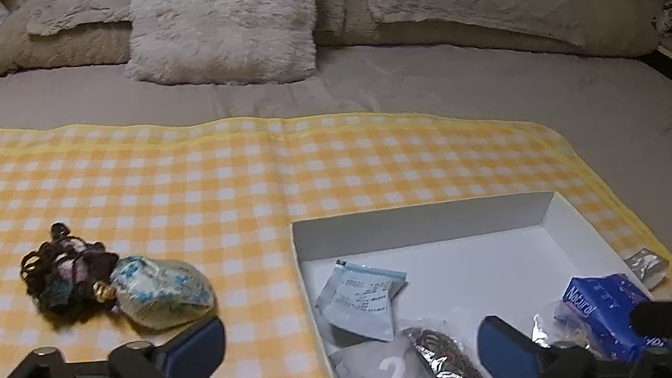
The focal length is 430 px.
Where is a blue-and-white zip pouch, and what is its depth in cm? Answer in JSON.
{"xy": [361, 299], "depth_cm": 36.4}
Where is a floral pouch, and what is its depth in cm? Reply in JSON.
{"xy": [162, 299], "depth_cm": 31.6}
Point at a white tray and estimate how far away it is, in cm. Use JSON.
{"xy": [468, 215], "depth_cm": 44.8}
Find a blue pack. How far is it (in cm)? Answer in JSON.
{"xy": [606, 307], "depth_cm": 31.4}
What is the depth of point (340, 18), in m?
0.865
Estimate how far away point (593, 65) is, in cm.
108.6
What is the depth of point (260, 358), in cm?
32.7
